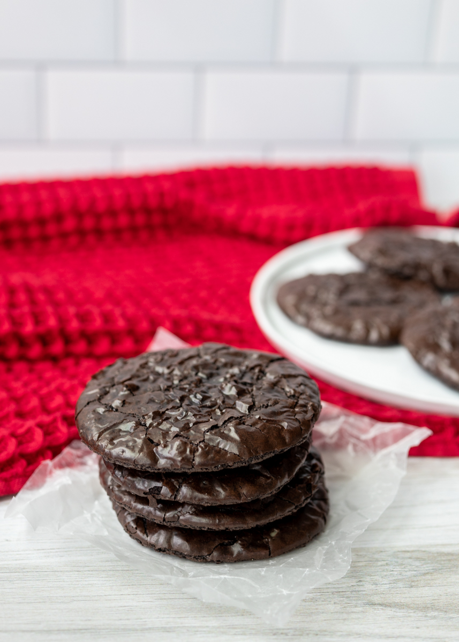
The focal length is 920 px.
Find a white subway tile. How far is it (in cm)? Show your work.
Position in the image: (119, 105)
Edges: (47, 105), (192, 105)
Span in the image = 192 − 47 = 145 px
Real span ≈ 13.9 cm
Distance = focal length × real span / span in the image = 920 × 13.9 / 145 = 88.2 cm
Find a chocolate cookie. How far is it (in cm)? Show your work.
Position in the image: (197, 409)
Edges: (76, 417), (318, 401)
Span in the image = √((318 − 76)² + (417 − 401)²) = 243 px
Real span ≈ 9.8 cm
Distance = focal length × real span / span in the image = 920 × 9.8 / 243 = 37.1 cm
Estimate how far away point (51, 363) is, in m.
0.499
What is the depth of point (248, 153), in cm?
94.5
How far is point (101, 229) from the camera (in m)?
0.659
